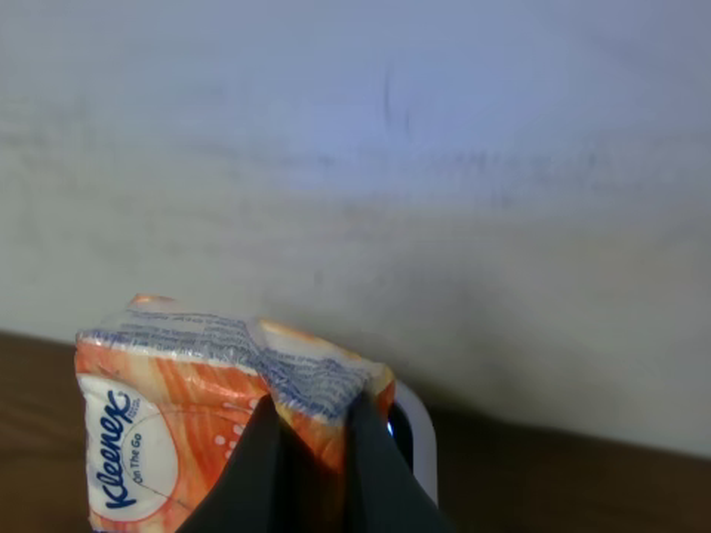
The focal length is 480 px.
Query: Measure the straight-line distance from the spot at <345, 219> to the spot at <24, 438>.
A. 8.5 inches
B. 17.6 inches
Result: A. 8.5 inches
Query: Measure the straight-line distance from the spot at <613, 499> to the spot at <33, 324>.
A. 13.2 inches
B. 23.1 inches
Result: A. 13.2 inches
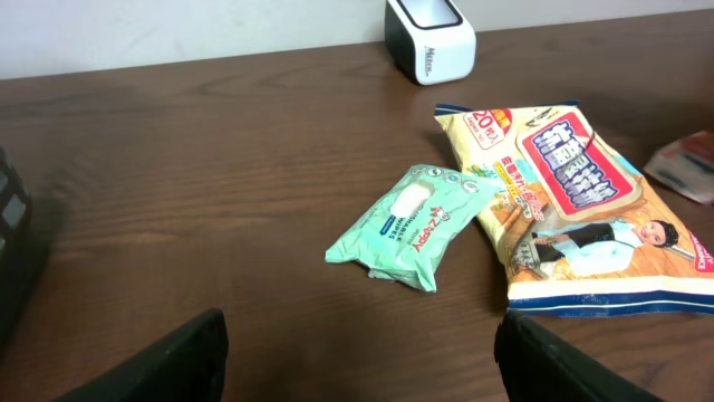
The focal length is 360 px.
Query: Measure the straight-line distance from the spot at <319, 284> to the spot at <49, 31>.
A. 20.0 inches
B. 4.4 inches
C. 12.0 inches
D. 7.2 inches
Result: A. 20.0 inches
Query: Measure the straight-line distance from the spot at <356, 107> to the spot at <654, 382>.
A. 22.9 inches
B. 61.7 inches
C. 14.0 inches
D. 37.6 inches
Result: C. 14.0 inches
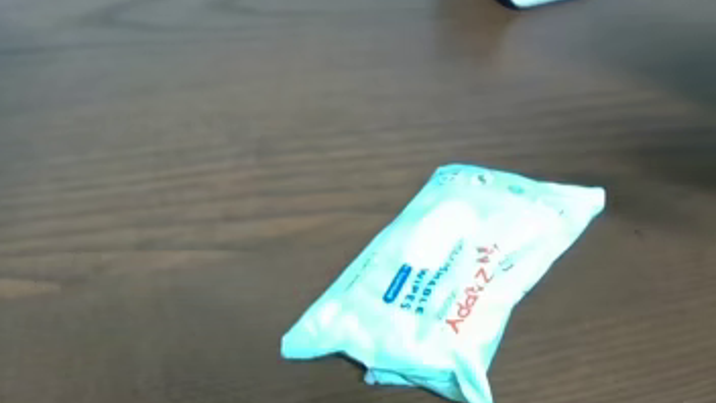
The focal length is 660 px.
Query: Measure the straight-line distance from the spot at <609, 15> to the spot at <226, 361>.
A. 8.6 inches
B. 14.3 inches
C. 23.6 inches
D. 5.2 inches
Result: B. 14.3 inches
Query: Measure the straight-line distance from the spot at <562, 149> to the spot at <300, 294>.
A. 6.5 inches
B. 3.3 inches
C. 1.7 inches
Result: A. 6.5 inches
